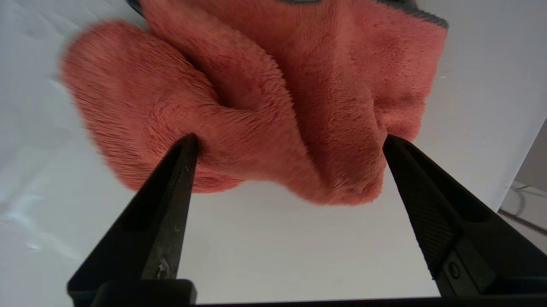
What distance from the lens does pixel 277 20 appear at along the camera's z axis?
131 mm

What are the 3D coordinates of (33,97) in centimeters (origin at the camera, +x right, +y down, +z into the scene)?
(-12.1, -2.9, 13.6)

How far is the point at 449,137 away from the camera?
0.191 meters

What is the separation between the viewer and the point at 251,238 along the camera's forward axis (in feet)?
0.623

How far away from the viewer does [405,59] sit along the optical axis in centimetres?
13.6

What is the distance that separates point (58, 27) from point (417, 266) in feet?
0.958

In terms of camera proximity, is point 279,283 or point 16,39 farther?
point 279,283

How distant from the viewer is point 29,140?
142 millimetres

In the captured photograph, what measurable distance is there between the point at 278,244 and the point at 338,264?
0.054m

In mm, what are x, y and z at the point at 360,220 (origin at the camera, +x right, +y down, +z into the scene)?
(64, 49, 206)

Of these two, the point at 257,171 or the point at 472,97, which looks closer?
the point at 257,171

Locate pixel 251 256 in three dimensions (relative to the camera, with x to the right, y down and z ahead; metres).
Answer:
(-0.016, 0.072, 0.195)

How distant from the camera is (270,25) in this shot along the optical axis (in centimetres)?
13.2

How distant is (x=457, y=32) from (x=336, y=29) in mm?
94

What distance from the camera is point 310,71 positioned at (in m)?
0.132

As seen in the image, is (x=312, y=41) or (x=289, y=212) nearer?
(x=312, y=41)

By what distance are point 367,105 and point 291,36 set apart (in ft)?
0.160

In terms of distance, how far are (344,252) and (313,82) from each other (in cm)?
14.0

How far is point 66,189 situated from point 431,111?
22.9 cm

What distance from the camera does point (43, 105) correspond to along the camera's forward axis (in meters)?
0.139

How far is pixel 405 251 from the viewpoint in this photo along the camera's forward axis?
22.4 cm
